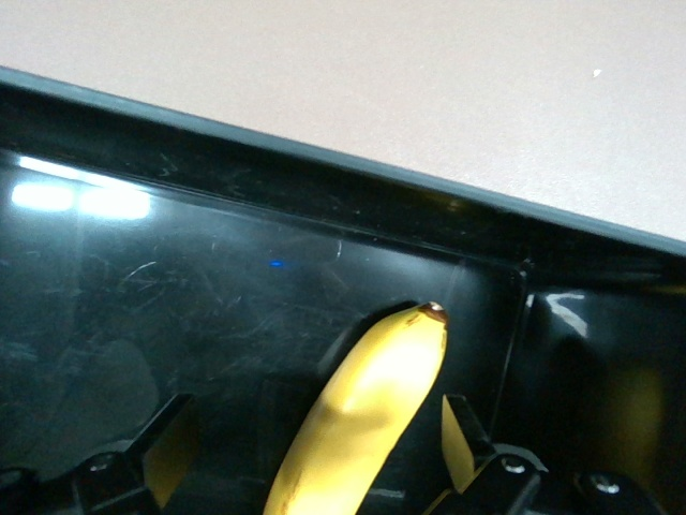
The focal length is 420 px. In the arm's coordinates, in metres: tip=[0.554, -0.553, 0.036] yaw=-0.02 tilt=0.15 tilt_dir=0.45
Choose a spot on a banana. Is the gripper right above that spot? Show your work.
Banana: pixel (370, 412)
Going straight down, the gripper lands at: (319, 414)
Error right in the picture ≈ 0.020 m
Error up in the picture ≈ 0.001 m
Picture right, in the arm's axes = (cos(yaw), sin(yaw)) = (cos(-0.02), sin(-0.02)) = (1.000, -0.020)
Picture up, in the arm's axes = (-sin(yaw), cos(yaw)) = (0.020, 1.000)
Move = error right × picture right + error up × picture up = 0.020 × (1.000, -0.020) + 0.001 × (0.020, 1.000) = (0.020, 0.001) m
Goal = tip + move = (0.554, -0.553) + (0.020, 0.001) = (0.574, -0.552) m
Length of the move = √(0.020² + 0.001²) = 0.02002 m
Lined up (within 0.02 m)? 0.02002 ≥ 0.02, so no
